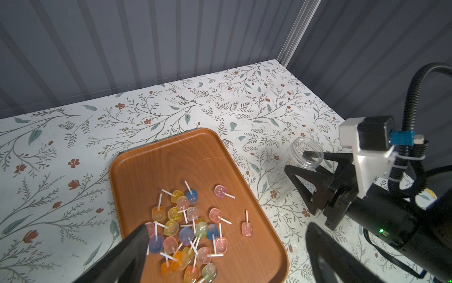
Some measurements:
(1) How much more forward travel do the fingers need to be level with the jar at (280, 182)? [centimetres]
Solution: 21.7 centimetres.
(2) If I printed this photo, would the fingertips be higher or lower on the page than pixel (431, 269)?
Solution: Higher.
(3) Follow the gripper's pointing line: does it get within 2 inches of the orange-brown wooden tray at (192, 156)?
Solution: No.
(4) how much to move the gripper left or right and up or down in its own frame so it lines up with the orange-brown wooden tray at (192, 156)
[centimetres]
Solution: Left: 7.2 centimetres, down: 9.3 centimetres.
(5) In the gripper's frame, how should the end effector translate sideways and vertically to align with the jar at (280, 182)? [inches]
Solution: Right: 4.8 inches, down: 5.9 inches.
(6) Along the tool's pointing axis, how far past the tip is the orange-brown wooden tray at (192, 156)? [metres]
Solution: 0.226 metres.
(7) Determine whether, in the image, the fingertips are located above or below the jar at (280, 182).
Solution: Below.
